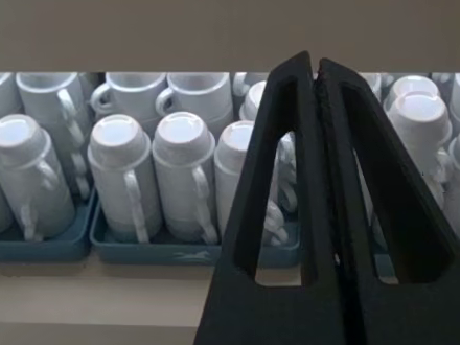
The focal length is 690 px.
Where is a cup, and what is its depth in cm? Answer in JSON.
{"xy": [20, 154], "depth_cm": 79.3}
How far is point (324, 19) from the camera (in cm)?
46.7
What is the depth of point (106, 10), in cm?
46.9
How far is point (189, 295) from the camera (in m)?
0.833
